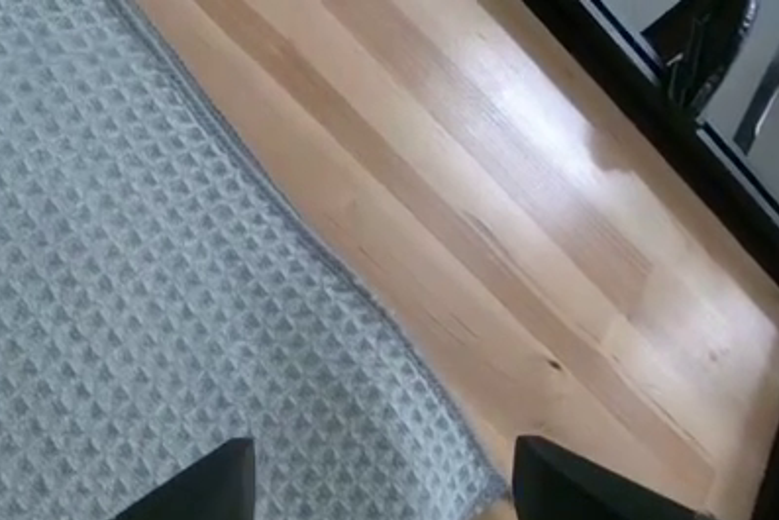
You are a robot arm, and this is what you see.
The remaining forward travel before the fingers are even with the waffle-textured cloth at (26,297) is 0.078 metres.
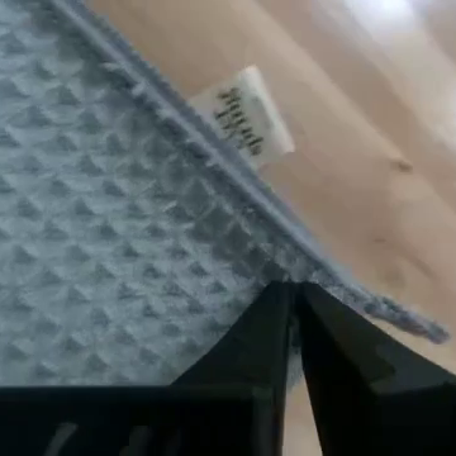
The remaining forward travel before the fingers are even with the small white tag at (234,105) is 0.021 metres.
